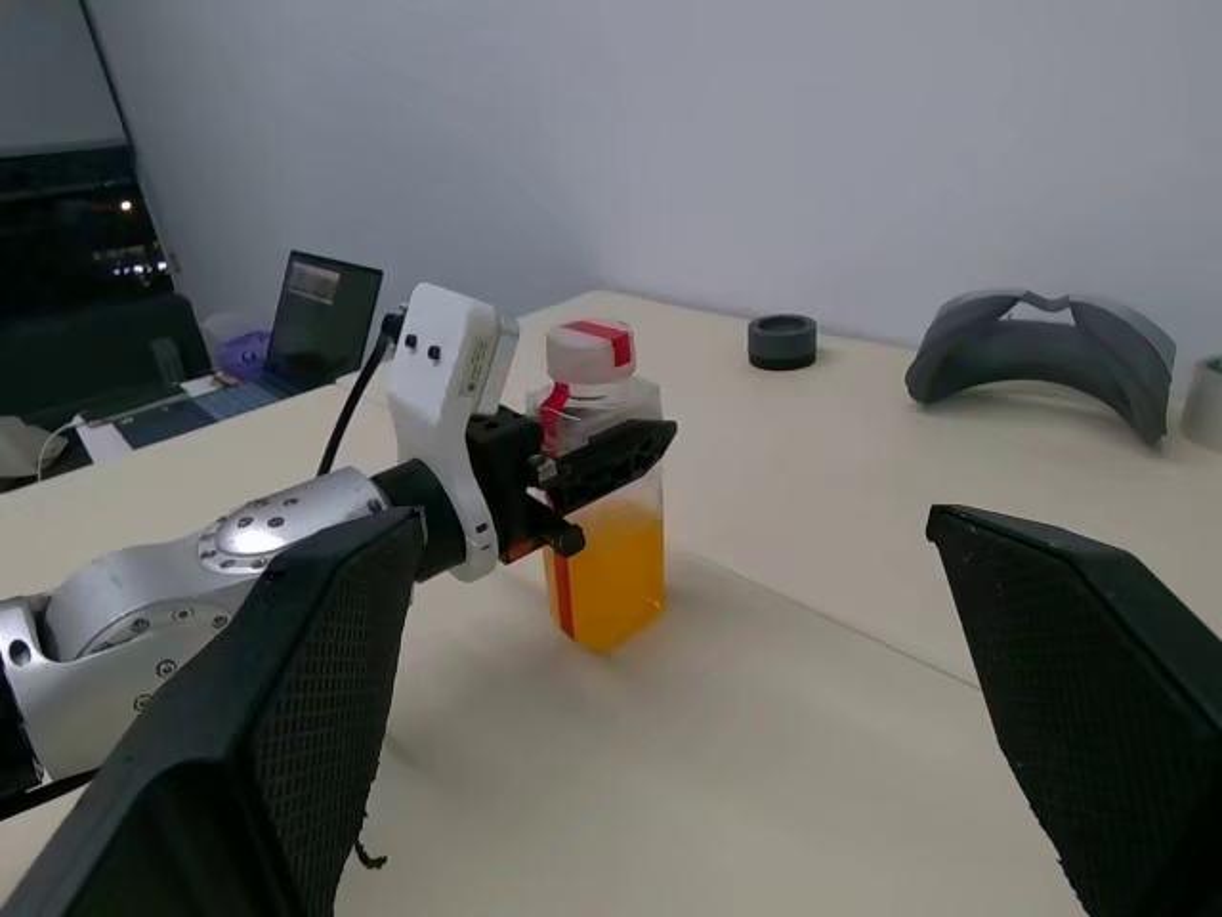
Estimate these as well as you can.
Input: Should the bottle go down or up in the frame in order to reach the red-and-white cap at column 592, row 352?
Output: up
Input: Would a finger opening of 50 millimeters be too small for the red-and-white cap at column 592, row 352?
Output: no
